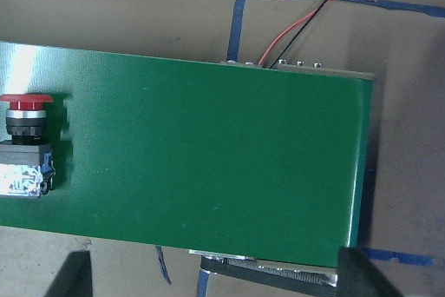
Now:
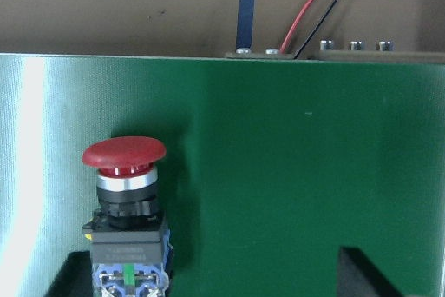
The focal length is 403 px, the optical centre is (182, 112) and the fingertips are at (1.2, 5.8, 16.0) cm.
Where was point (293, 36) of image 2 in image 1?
[264, 61]
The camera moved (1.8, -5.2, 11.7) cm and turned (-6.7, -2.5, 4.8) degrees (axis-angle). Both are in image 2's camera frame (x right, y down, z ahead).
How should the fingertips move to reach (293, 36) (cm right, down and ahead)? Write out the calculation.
Same point in image 1: (264, 61)
Lens distortion: small
Corrected for the turn = (264, 61) rotated by (6.7, 2.5, -4.8) degrees = (278, 4)
Shift in y = 4 - 36 = -32 px
Pixels from centre = 4 - 112 = -108 px
Depth = (focal length * move down - pixels from centre * move ahead) / shift = (403 * (-5.2) - (-108) * 11.7) / (-32) = (-2095.6 - (-1263.6)) / (-32) = -832 / (-32) = 26.0 cm
Right of the camera = (x - centre x) * depth / focal length = (293 - 182) * 26.0 / 403 = 7.2 cm
Down from the camera = (y - centre y) * depth / focal length = (36 - 112) * 26.0 / 403 = -4.9 cm
Offset = (right, down, depth) - fingertips = (7.2, -4.9, 26.0) - (1.2, 5.8, 16.0) = (6.0, -10.7, 10.0) cm
Between the fingers? no
